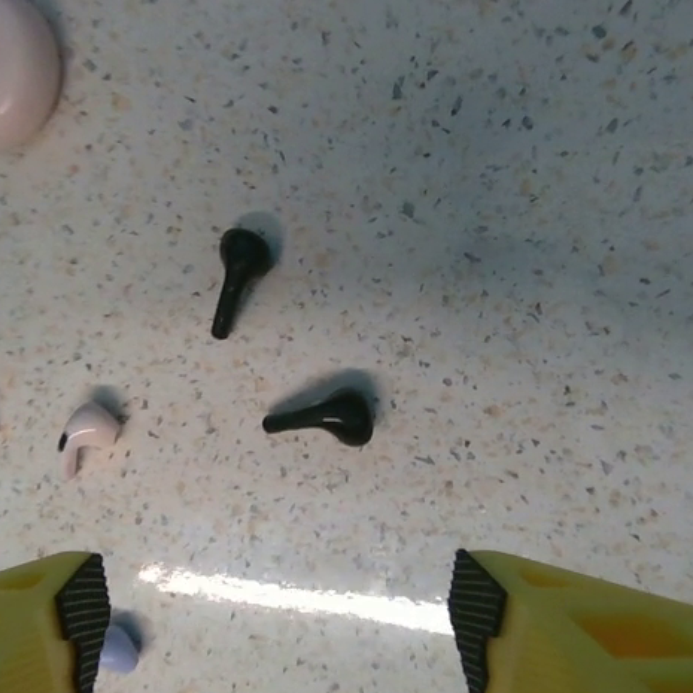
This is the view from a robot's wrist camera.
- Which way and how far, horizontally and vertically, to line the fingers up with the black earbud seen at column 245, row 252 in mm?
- 8 millimetres left; 28 millimetres up
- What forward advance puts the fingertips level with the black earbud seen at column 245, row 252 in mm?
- Approx. 91 millimetres
